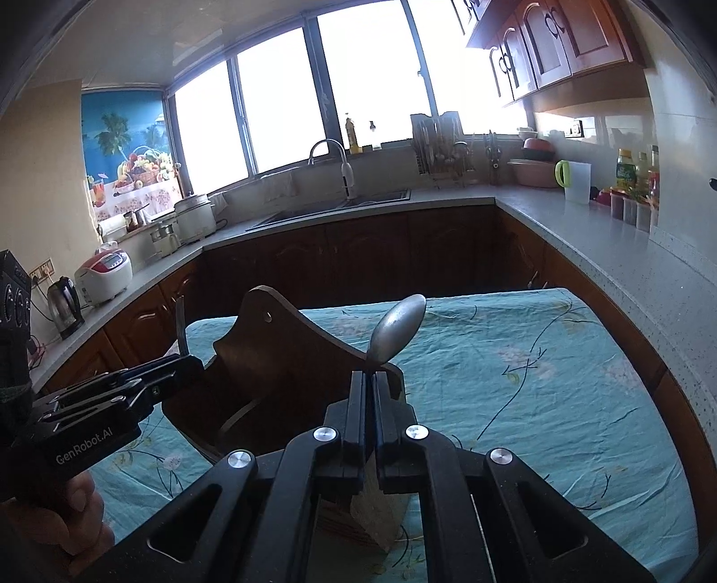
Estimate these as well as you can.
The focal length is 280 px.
The distance separating pixel (202,104) and the spoon at (396,327) is roughly 2487mm.
The distance from the camera to the spoon at (396,327) is 125mm.
Between pixel (412,306) and pixel (408,379), the one closer to the camera is pixel (412,306).
The camera's distance to pixel (520,130) comes out to 1199mm.
